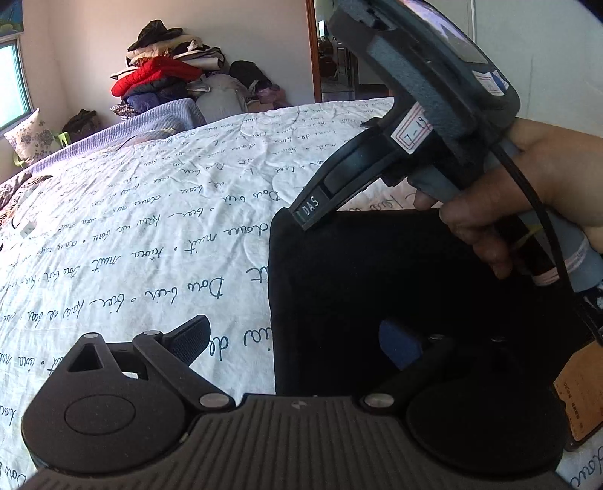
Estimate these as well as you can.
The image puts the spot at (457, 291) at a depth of 0.19 m.
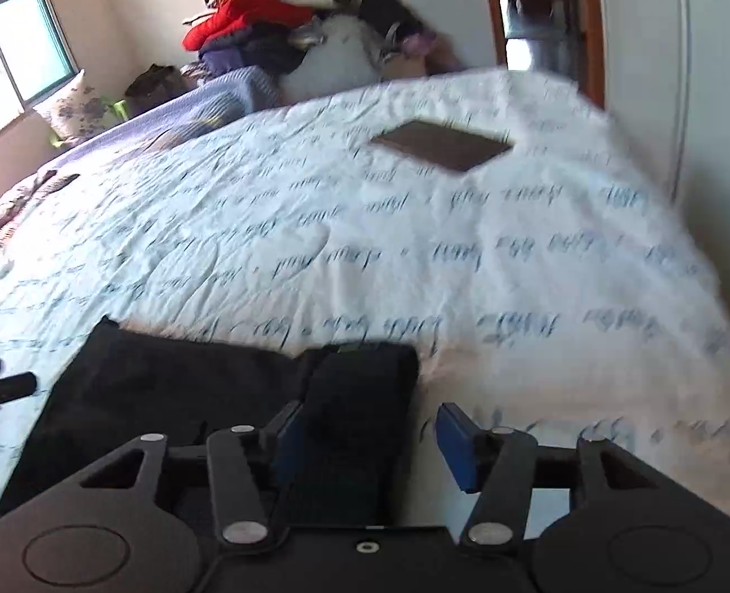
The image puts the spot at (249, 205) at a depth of 0.41 m.
